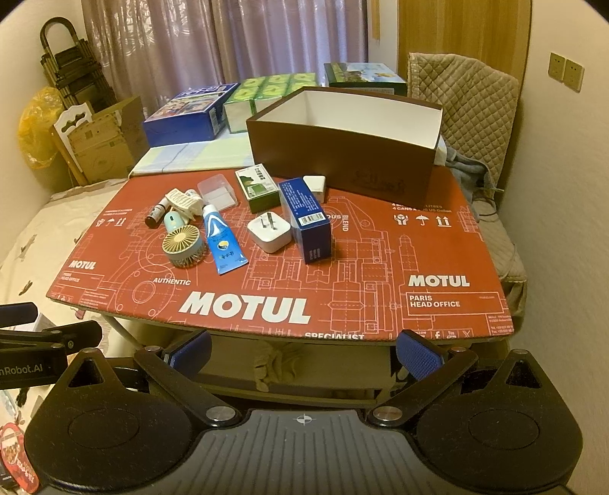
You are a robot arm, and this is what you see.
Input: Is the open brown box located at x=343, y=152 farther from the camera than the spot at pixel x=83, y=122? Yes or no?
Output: no
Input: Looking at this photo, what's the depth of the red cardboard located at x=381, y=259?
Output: 385 mm
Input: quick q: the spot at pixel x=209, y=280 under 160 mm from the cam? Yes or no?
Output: no
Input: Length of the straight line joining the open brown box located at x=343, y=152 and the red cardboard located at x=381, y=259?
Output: 187 mm
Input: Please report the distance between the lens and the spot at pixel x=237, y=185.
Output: 543 mm
